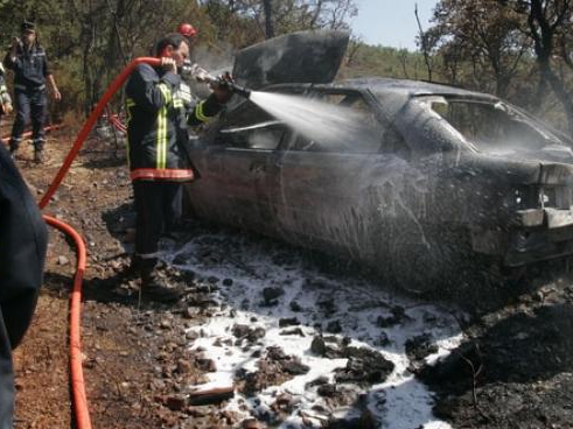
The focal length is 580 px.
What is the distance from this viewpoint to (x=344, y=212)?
431cm

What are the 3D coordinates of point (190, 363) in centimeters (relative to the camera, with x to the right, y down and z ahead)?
(-59, 92, 360)

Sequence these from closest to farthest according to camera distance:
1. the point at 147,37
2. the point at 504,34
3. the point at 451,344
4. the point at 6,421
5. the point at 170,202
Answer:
the point at 6,421, the point at 451,344, the point at 170,202, the point at 504,34, the point at 147,37

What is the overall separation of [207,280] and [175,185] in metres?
0.84

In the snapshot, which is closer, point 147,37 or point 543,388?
point 543,388

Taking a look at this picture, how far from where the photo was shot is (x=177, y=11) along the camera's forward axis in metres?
11.9

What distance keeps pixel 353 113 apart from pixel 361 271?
51.6 inches

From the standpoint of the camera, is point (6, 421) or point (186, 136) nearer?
point (6, 421)

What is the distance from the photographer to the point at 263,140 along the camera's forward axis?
19.3 feet

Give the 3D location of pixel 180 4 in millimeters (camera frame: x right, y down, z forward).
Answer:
(-2176, -4330, 11992)

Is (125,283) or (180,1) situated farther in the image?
(180,1)

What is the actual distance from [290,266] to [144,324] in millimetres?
1405

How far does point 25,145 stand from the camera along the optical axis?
9827 mm

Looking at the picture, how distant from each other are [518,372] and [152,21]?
9890mm

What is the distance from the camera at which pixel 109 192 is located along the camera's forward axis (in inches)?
299

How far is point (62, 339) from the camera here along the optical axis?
377 centimetres

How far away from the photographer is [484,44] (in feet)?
30.7

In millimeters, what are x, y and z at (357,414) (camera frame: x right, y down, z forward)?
(367, 1031, 2955)

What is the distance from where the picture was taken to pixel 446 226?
3.76 metres

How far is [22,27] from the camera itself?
827cm

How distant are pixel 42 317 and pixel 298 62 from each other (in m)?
3.48

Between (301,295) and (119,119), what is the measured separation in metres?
7.76

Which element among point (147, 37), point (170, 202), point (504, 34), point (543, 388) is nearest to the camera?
point (543, 388)
